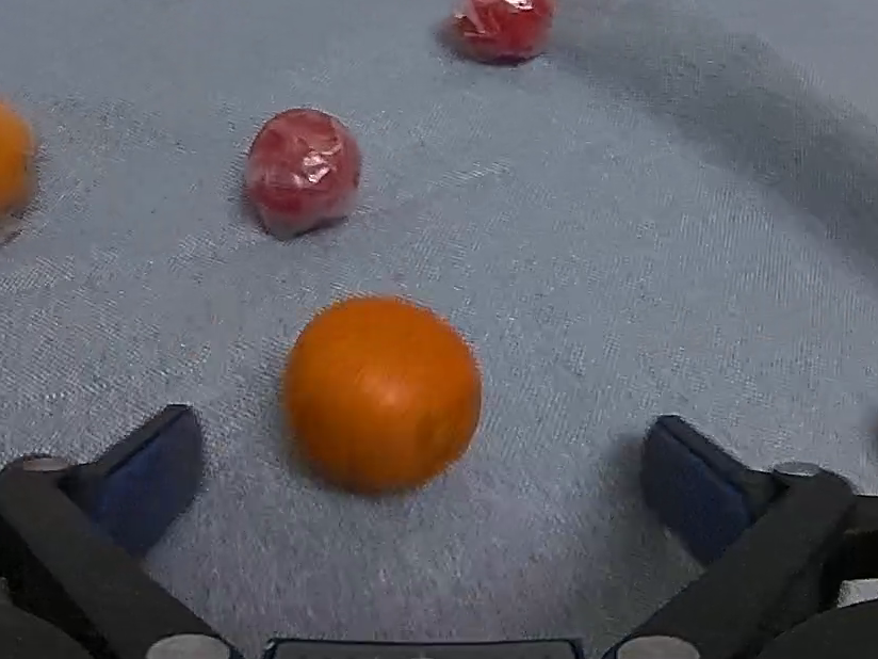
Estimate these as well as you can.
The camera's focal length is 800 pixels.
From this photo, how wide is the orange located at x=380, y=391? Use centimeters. Approx. 3.6 cm
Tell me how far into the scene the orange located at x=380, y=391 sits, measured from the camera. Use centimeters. Approx. 12.6 cm
